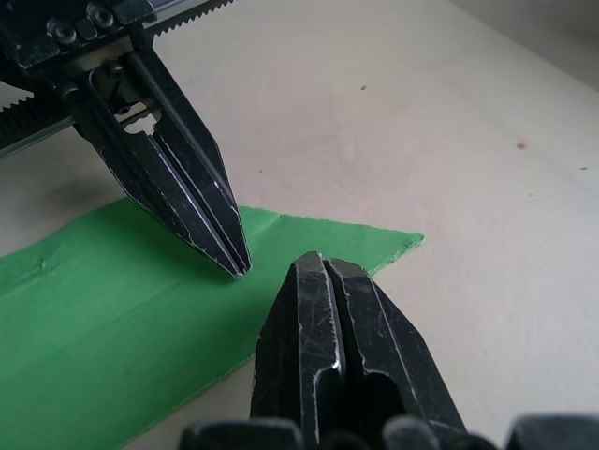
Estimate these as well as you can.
- camera distance difference pixel (592,191) vs the paper at (140,309) (metres): 0.031
- pixel (503,205) distance from viewpoint (metres): 0.141
- depth reading for pixel (395,247) (metres): 0.129
- pixel (467,221) distance from viewpoint (metres): 0.136
- depth to pixel (587,193) (metres): 0.146
- pixel (259,79) depth estimate (metres): 0.190
